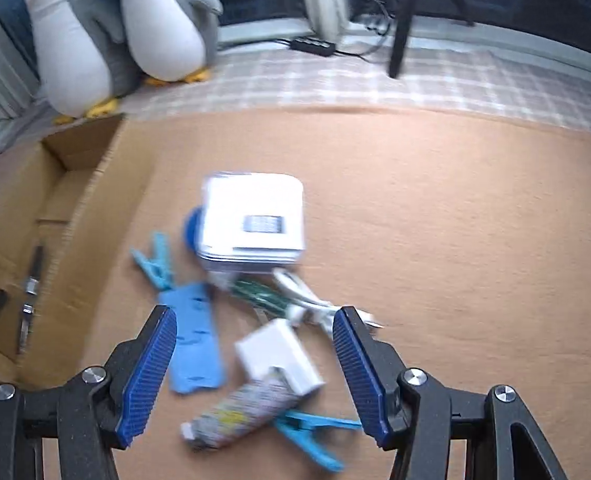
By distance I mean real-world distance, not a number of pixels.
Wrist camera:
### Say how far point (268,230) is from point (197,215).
~6.9 cm.

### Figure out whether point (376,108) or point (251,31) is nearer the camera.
Point (376,108).

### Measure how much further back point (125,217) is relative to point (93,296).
~3.8 cm.

